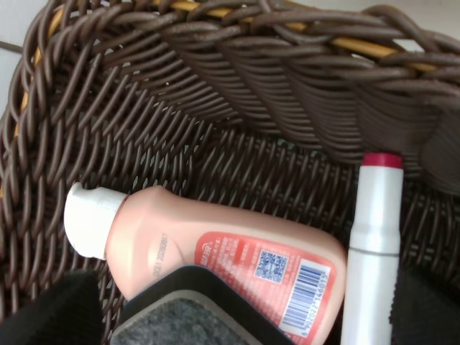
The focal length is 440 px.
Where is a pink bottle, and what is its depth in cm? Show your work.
Location: (216, 259)
Endpoints: (64, 221), (343, 295)
Apparent size = sqrt((343 - 64)**2 + (295 - 221)**2) = 289 px
Actual size ~ 11.5 cm
Distance from the camera = focal length * actual size / apparent size = 440 * 11.5 / 289 = 17.5 cm
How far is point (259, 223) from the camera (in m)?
0.17
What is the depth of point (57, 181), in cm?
17.9
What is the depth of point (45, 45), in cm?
15.4
